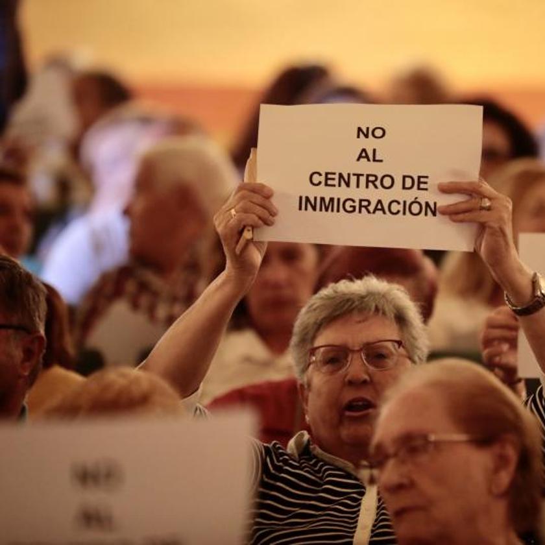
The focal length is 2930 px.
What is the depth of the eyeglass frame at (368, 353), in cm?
702.3
